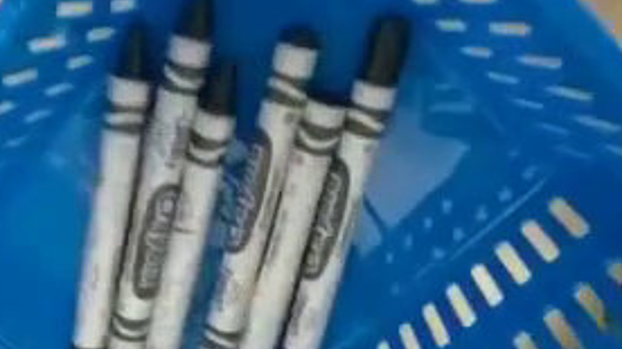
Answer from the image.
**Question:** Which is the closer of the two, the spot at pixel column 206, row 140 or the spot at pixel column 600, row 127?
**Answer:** spot at pixel column 600, row 127

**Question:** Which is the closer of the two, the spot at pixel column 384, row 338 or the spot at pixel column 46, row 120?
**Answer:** spot at pixel column 46, row 120

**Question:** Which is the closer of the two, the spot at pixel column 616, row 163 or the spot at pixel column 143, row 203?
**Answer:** spot at pixel column 616, row 163

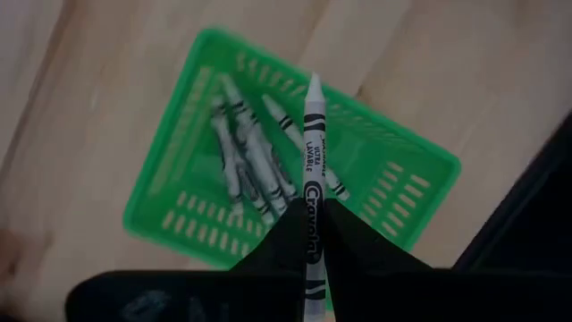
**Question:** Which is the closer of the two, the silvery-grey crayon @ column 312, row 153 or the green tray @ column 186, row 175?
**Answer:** silvery-grey crayon

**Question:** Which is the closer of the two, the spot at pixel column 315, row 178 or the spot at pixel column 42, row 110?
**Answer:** spot at pixel column 315, row 178

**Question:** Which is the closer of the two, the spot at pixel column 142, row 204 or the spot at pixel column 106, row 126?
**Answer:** spot at pixel column 142, row 204

